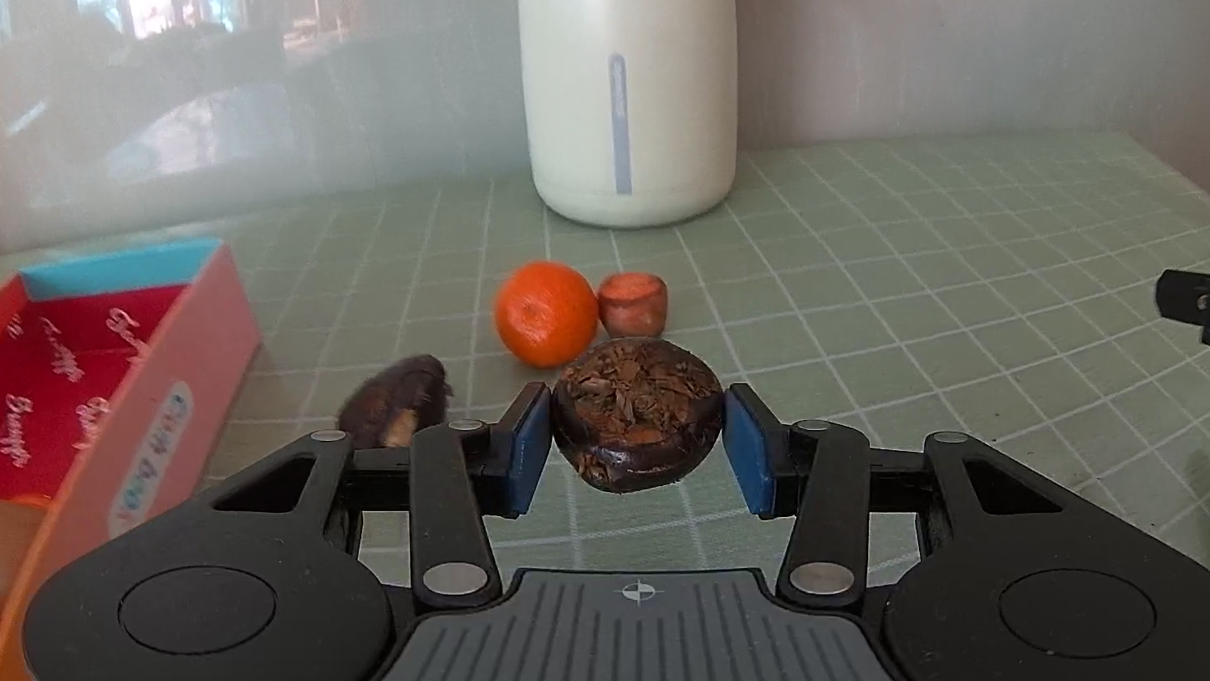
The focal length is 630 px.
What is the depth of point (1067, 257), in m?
0.30
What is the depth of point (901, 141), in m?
0.45
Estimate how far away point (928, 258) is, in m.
0.30
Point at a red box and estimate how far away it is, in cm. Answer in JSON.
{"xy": [107, 366], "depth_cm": 23.4}
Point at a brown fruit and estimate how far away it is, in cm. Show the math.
Location: (632, 302)
Endpoints: (599, 305), (667, 304)
Span in pixels = √((667 - 599)² + (305 - 304)²) = 68 px
Physical span ≈ 2.7 cm
Distance = focal length × physical span / span in pixels = 630 × 2.7 / 68 = 25.0 cm
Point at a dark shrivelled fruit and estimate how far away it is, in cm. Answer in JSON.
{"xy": [637, 411], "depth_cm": 12.6}
